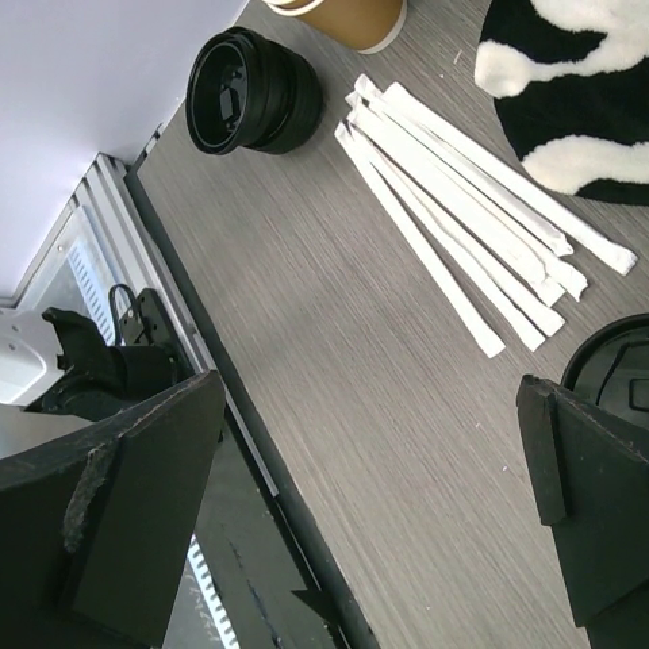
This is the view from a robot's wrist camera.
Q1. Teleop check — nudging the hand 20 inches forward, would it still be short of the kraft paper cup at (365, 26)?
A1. No.

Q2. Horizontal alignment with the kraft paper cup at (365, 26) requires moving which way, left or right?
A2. Left.

